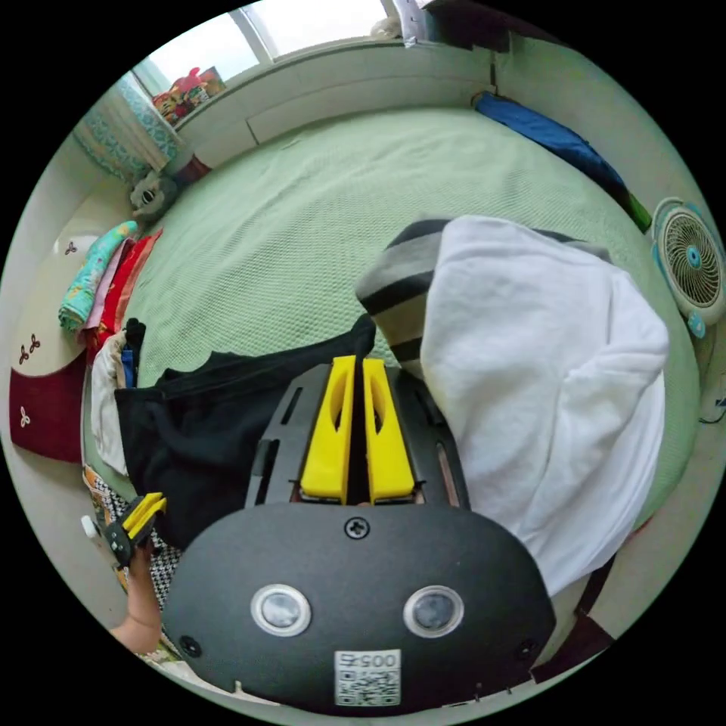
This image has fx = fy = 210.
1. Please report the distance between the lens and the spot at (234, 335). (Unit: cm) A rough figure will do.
Close to 30 centimetres.
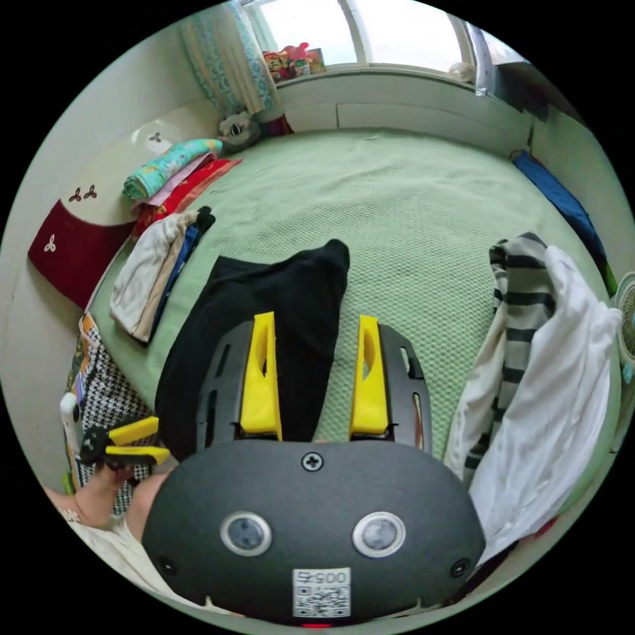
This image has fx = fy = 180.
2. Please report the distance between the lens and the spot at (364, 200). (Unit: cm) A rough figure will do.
Close to 38 centimetres.
